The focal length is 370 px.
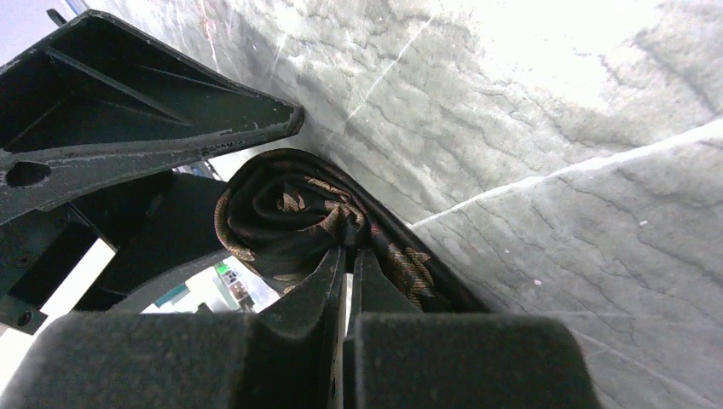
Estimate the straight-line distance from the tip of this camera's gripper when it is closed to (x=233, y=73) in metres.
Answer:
0.11

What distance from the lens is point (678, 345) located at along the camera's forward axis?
0.07m

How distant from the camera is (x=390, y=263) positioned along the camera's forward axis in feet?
0.41

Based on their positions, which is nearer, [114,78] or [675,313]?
[675,313]

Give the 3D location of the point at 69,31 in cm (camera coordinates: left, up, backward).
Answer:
(9.9, 5.7, -12.1)

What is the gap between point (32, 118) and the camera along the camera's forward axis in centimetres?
11.8

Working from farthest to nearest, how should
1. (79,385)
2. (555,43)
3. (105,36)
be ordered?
(105,36)
(555,43)
(79,385)

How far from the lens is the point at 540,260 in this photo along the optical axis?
0.09 m

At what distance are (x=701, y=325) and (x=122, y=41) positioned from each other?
18.0 cm

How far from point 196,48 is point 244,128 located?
11.1 cm

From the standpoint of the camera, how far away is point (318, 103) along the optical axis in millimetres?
129

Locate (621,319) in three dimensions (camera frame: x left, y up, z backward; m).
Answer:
(-0.053, -0.025, -0.077)

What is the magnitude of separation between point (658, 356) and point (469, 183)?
0.05 meters

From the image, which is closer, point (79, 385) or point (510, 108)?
point (79, 385)

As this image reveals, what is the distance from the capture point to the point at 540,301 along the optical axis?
9.4 cm

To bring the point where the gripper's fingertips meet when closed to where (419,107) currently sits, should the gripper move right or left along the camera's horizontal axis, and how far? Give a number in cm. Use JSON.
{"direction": "right", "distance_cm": 1.8}

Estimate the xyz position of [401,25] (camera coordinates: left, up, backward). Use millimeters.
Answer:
(-7, 40, -82)

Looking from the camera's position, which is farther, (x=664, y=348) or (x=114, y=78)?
(x=114, y=78)

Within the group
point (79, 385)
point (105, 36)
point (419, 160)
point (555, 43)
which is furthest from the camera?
point (105, 36)

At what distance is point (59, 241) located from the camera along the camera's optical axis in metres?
0.16

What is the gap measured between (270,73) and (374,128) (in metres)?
0.06

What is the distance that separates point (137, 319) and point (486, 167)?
0.07m

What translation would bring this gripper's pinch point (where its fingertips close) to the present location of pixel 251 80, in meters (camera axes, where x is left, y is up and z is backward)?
(0.046, 0.073, -0.015)

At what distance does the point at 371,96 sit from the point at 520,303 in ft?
0.23

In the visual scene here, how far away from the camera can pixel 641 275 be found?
0.225 feet

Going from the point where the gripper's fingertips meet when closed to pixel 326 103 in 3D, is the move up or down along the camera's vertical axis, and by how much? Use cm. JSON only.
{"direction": "up", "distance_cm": 5.2}

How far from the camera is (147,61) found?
0.444ft
